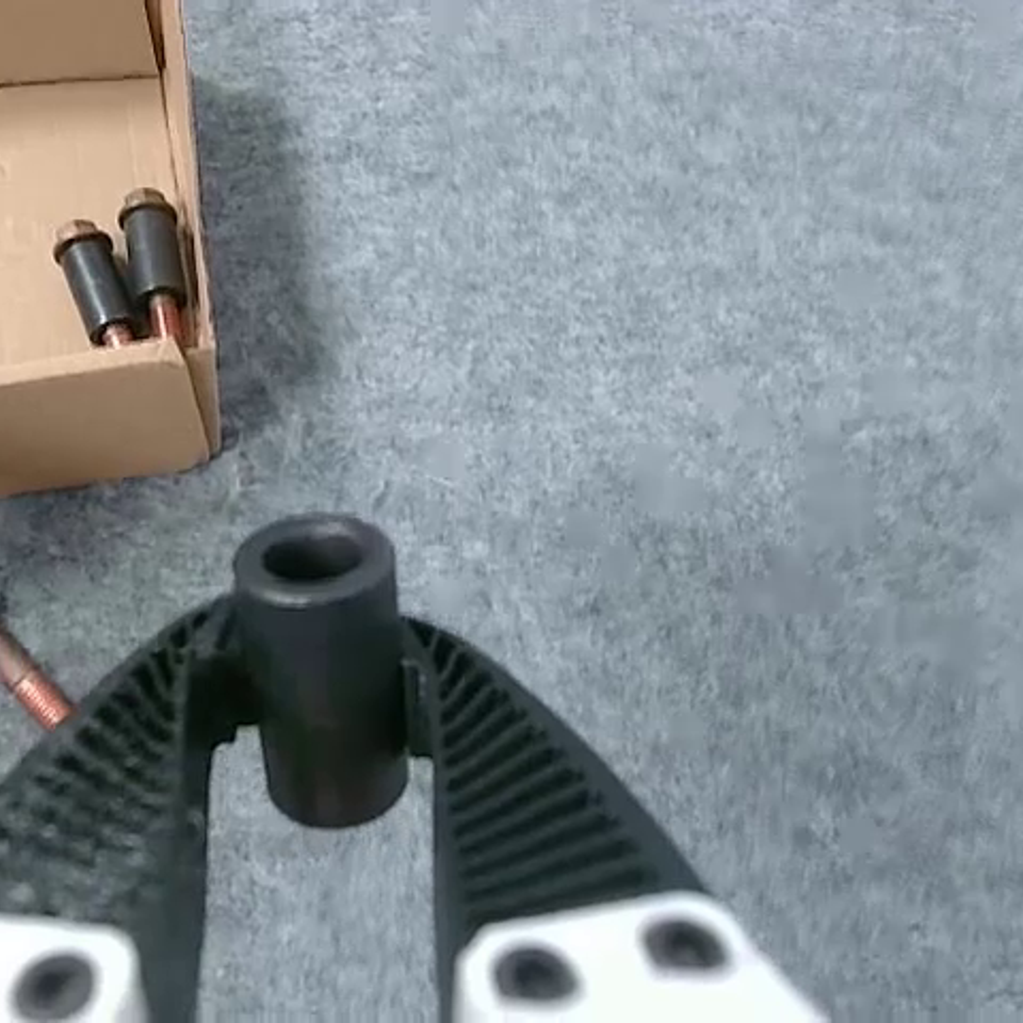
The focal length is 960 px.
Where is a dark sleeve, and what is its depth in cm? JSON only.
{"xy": [318, 725], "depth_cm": 12.3}
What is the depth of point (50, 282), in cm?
33.4
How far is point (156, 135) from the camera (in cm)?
36.0
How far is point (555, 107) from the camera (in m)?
0.371
